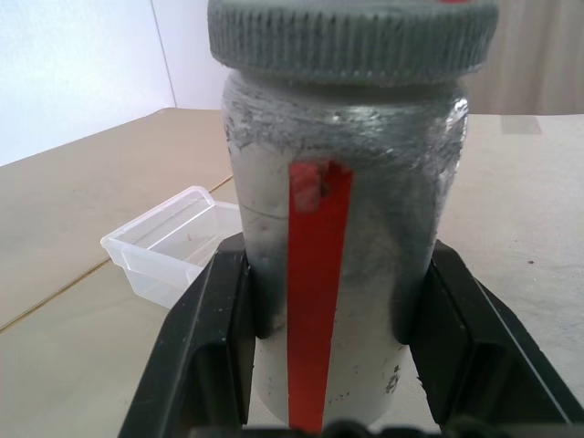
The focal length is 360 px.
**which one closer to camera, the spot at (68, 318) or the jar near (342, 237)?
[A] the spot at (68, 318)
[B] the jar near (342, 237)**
B

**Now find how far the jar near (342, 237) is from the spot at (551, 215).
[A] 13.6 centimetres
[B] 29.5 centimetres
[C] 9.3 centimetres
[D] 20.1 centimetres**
B

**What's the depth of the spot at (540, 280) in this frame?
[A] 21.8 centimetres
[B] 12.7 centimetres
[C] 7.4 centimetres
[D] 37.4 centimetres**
A

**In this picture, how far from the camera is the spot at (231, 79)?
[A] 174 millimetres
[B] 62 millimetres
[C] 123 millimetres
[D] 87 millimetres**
B

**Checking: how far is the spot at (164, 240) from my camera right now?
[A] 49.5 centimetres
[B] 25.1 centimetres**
B

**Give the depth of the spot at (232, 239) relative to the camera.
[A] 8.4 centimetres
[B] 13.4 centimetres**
A

